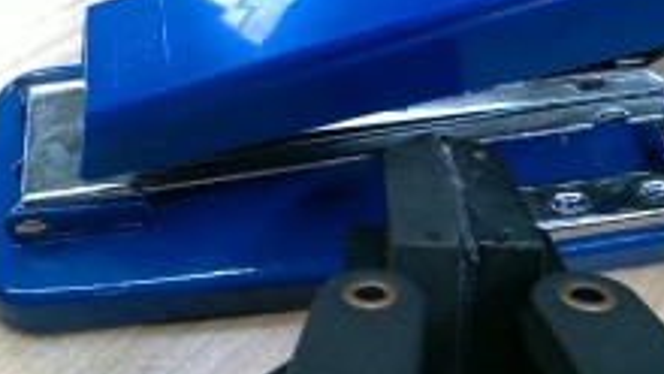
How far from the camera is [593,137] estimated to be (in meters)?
0.12

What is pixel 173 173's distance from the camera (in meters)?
0.11

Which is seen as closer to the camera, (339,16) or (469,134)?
(339,16)

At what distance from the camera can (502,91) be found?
0.365 feet

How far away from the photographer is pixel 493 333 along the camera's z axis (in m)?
0.07

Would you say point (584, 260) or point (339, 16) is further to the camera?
point (584, 260)

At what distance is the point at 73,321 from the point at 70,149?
0.03m

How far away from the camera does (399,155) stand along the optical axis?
0.306 feet

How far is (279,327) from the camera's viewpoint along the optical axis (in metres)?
0.11

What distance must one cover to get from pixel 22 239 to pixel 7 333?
0.054 ft

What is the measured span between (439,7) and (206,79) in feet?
0.10

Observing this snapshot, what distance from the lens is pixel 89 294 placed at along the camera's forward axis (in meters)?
0.10

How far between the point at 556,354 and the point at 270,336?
6.1 centimetres

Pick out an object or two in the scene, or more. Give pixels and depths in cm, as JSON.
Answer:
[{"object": "blue stapler", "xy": [396, 95], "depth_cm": 8.6}]

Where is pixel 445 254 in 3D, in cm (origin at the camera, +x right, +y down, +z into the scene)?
(1.3, 0.8, 7.2)

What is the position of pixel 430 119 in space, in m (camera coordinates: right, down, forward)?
(0.016, -0.011, 0.104)

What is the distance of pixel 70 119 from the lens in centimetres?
11.1

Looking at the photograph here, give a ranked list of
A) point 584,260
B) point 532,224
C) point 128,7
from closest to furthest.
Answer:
point 532,224 < point 128,7 < point 584,260
